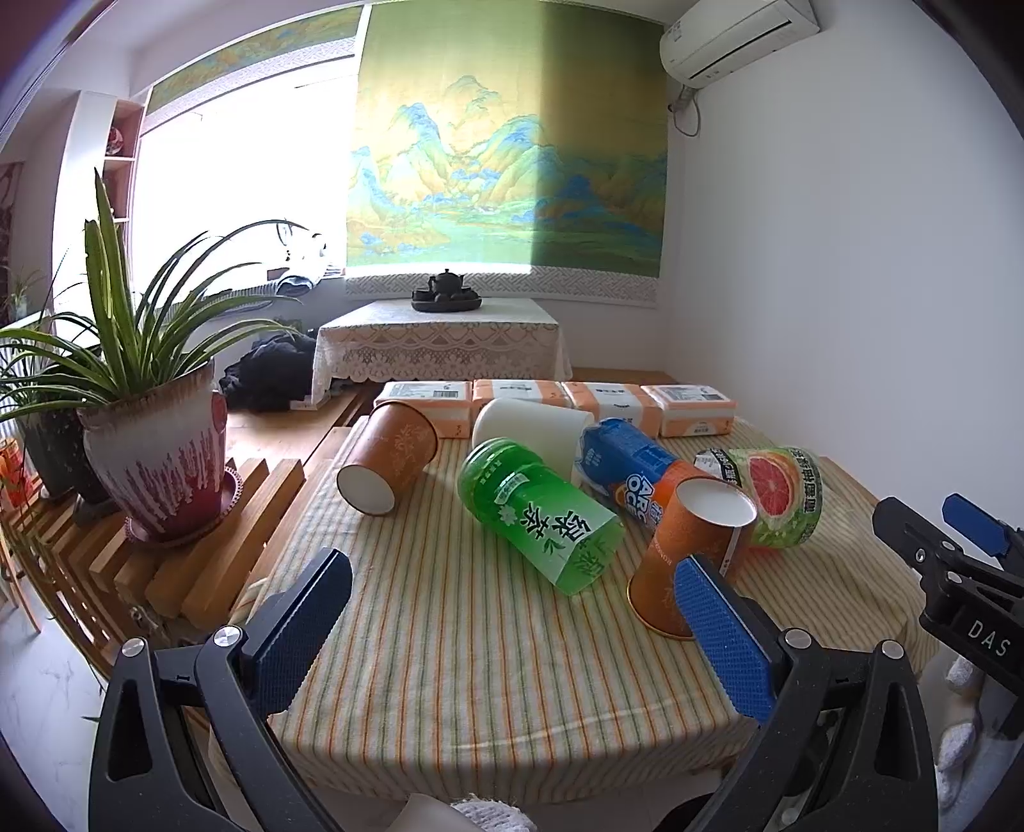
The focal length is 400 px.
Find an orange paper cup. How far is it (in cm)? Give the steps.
Location: (396, 446)
Opposite edges: (357, 439), (415, 478)
Size in pixels = √((415 - 357)² + (478 - 439)²) = 70 px
Actual size ≈ 5.9 cm
Depth = focal length · actual size / size in pixels = 400 · 5.9 / 70 = 33.7 cm
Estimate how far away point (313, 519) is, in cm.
30.0
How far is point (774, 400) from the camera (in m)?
1.118
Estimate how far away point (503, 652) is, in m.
0.206
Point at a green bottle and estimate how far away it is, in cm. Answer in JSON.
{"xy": [563, 530], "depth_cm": 22.9}
